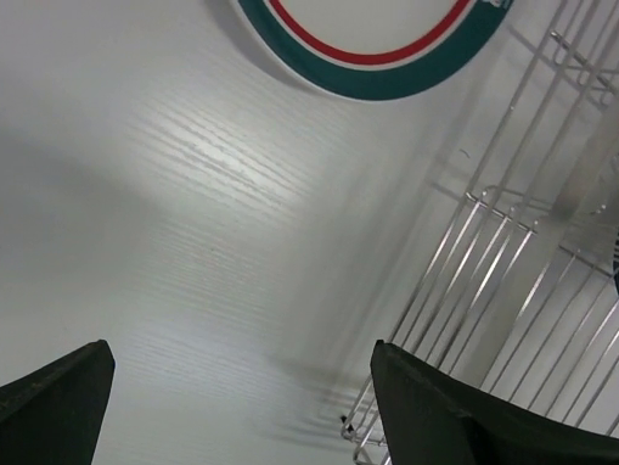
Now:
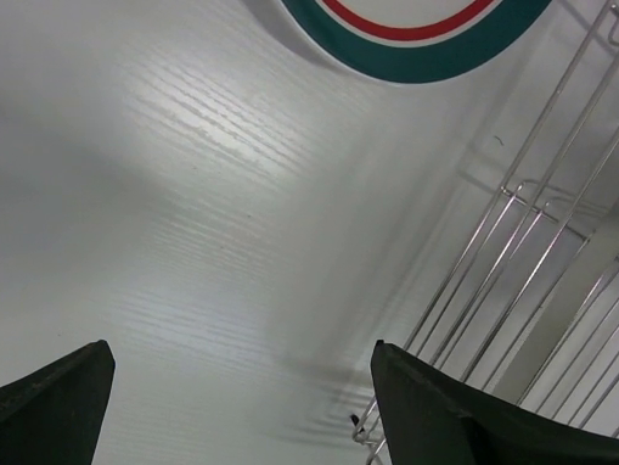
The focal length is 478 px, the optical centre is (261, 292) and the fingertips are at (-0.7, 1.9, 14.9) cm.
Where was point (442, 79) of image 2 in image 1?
[404, 97]
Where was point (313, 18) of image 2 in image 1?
[287, 47]
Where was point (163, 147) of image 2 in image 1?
[157, 159]
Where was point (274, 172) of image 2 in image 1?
[258, 181]
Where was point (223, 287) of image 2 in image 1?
[214, 288]
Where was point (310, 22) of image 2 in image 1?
[284, 50]
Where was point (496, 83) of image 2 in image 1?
[457, 101]
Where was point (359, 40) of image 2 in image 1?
[329, 65]
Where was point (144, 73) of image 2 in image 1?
[140, 95]
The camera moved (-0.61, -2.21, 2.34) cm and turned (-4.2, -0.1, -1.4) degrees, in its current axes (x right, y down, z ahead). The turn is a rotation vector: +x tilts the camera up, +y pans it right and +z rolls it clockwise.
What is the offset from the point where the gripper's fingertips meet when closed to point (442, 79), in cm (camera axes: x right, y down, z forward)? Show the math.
Match in image 1: (404, 97)
Lens distortion: small
Without the rotation = (404, 97) rotated by (4.2, 0.1, 1.4) degrees = (415, 58)
Disparity in x = 415 − 442 = -27 px
Pixels from centre = 415 − 261 = 154 px
Depth = (focal length × move right − pixels from centre × move ahead) / disparity = (478 × (-0.61) − 154 × 2.34) / (-27) = (-291.58 − 360.36) / (-27) = -651.94 / (-27) = 24.1 cm
Right of the camera = (x − centre x) × depth / focal length = (442 − 261) × 24.1 / 478 = 9.1 cm
Down from the camera = (y − centre y) × depth / focal length = (79 − 292) × 24.1 / 478 = -10.7 cm
Offset = (right, down, depth) − fingertips = (9.1, -10.7, 24.1) − (-0.7, 1.9, 14.9) = (9.8, -12.6, 9.2) cm
Would closing now pinch that exact spot? no
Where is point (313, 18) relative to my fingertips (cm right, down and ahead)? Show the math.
Match in image 1: (287, 47)
Lens distortion: small
Without the rotation = (287, 47) rotated by (4.2, 0.1, 1.4) degrees = (296, 2)
Disparity in x = 296 − 313 = -17 px
Pixels from centre = 296 − 261 = 35 px
Depth = (focal length × move right − pixels from centre × move ahead) / disparity = (478 × (-0.61) − 35 × 2.34) / (-17) = (-291.58 − 81.9) / (-17) = -373.48 / (-17) = 22.0 cm
Right of the camera = (x − centre x) × depth / focal length = (313 − 261) × 22.0 / 478 = 2.4 cm
Down from the camera = (y − centre y) × depth / focal length = (18 − 292) × 22.0 / 478 = -12.6 cm
Offset = (right, down, depth) − fingertips = (2.4, -12.6, 22.0) − (-0.7, 1.9, 14.9) = (3.1, -14.5, 7.1) cm
Would closing now pinch that exact spot? no
